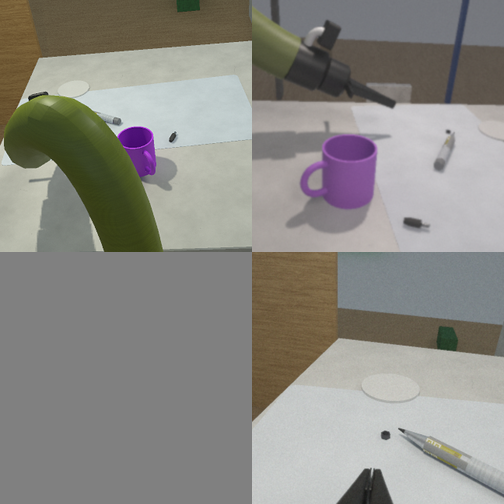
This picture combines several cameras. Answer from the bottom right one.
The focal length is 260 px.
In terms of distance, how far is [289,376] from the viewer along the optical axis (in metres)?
1.59

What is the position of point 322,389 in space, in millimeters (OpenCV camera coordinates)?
(-79, 17, 373)

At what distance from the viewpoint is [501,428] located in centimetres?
31.4

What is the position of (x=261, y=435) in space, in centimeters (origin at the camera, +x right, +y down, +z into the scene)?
(-12.3, 6.0, 27.7)

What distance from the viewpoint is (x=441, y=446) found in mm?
253

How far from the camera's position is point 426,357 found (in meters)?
0.52

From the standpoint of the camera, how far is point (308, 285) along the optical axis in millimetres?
1334

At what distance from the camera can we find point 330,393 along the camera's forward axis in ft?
1.20

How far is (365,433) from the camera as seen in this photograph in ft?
0.95

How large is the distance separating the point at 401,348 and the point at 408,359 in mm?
62

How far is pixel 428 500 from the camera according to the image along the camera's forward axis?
0.708 feet

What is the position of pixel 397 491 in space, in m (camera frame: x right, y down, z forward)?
(0.017, 0.097, 0.221)

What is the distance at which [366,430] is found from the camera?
0.29 meters
